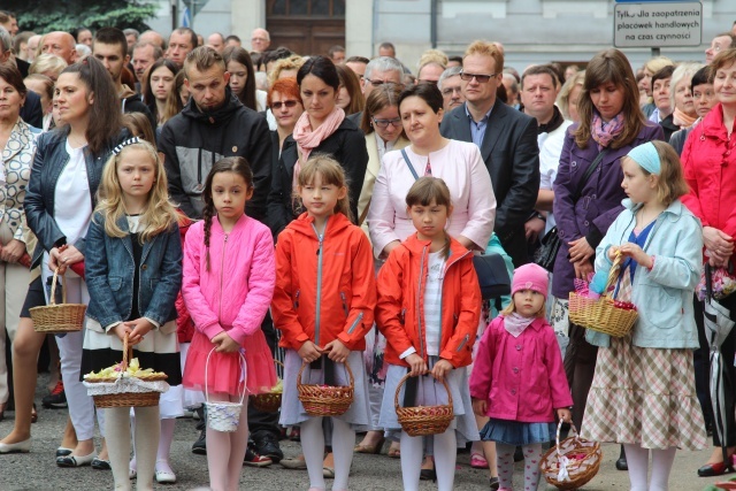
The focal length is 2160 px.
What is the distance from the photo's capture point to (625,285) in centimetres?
1202

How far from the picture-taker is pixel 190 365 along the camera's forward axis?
39.1 feet

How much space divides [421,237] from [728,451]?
2510mm

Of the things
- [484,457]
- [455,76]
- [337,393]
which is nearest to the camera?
[337,393]

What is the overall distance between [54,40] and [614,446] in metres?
8.13

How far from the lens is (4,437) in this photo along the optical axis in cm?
1445

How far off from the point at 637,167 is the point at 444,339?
1.44 m

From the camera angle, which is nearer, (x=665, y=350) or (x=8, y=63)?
(x=665, y=350)

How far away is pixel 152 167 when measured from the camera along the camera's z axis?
12290 millimetres

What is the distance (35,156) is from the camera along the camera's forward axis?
13306 millimetres

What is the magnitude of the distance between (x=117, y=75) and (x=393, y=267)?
7.05m

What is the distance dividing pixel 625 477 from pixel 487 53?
2.92 m

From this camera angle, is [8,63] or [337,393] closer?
[337,393]

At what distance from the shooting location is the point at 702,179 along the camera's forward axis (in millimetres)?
12965

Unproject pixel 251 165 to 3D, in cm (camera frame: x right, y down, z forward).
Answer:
(-75, -52, 1391)

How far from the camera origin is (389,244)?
12875 millimetres

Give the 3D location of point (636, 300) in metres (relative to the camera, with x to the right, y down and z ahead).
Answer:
(1.48, 0.30, 11.88)

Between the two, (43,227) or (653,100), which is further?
(653,100)

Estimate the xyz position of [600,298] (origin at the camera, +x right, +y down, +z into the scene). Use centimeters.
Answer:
(124, 28, 1153)

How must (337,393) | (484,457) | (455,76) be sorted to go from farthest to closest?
(455,76) → (484,457) → (337,393)

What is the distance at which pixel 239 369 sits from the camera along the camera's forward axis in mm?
11884

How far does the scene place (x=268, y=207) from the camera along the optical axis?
14.1 meters

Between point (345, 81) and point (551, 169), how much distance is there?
173 centimetres
